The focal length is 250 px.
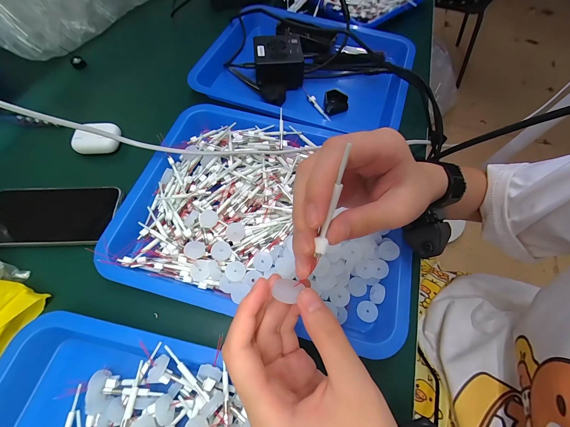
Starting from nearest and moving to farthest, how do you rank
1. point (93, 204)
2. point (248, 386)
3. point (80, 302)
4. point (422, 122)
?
1. point (248, 386)
2. point (80, 302)
3. point (93, 204)
4. point (422, 122)

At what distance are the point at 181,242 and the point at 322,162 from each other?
0.715ft

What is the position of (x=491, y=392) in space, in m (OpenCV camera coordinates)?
(0.271, 0.235, 0.332)

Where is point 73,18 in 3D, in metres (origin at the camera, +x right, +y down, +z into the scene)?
(-0.373, -0.344, 0.443)

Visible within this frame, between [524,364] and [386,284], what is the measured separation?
0.188 metres

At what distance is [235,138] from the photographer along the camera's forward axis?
34.4cm

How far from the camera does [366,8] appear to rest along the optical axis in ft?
1.668

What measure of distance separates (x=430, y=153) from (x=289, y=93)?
10.27 inches

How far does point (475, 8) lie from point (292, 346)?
7.480ft

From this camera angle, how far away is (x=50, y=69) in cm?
43.2

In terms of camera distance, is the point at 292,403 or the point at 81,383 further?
the point at 81,383

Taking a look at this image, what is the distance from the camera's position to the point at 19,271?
0.282 m

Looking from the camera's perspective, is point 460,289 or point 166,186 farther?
point 460,289

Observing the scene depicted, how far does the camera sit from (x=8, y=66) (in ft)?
1.331

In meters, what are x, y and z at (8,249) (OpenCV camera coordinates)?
(-0.324, 0.042, 0.295)

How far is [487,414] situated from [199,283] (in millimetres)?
398

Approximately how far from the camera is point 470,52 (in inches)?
71.00

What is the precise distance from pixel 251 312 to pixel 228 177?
8.27 inches

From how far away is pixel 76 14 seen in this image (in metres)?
0.445

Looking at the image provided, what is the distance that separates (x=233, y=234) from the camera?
27.7cm

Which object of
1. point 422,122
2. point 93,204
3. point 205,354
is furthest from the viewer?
point 422,122

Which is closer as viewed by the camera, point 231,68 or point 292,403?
point 292,403

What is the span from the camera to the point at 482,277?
0.454 m
